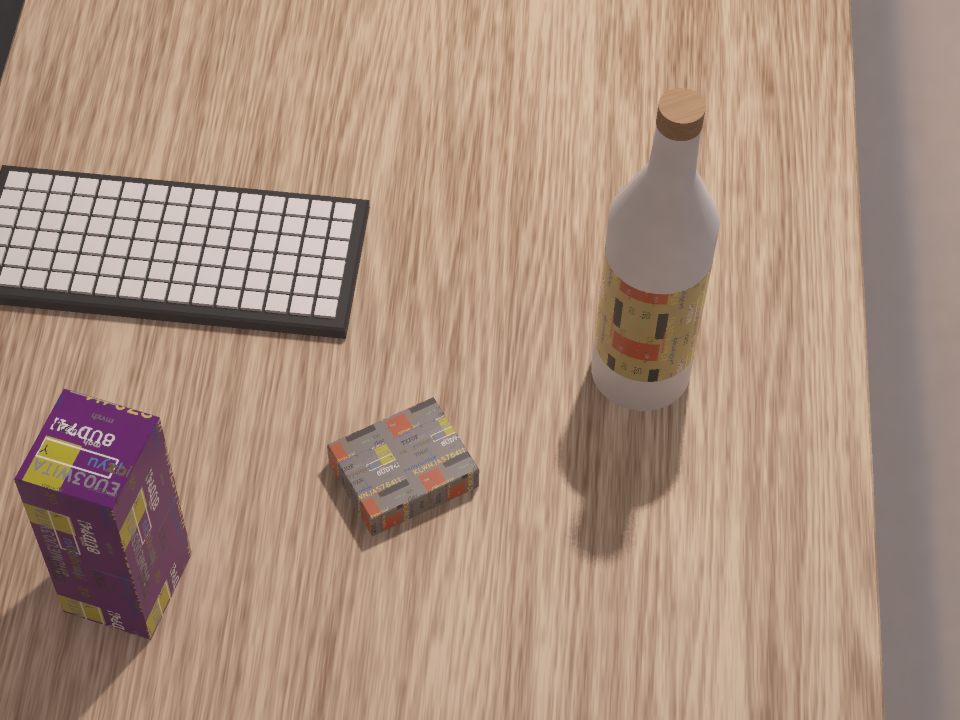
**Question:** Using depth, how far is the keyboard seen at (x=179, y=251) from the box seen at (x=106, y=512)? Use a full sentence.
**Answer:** Measured point to point, the keyboard seen at (x=179, y=251) and the box seen at (x=106, y=512) are 37 cm apart.

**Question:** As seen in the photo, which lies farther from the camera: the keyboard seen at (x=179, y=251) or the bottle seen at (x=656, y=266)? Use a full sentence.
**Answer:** Between the keyboard seen at (x=179, y=251) and the bottle seen at (x=656, y=266), the more distant from the lens is the keyboard.

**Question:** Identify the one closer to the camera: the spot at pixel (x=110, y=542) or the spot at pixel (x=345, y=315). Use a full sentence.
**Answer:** Looking at the spot at pixel (x=110, y=542) and the spot at pixel (x=345, y=315), the camera sits closer to the spot at pixel (x=110, y=542).

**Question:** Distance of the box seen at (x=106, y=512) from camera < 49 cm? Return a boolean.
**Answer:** false

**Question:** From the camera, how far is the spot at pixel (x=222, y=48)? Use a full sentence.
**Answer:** The z-distance from the camera to the spot at pixel (x=222, y=48) is 162 cm.

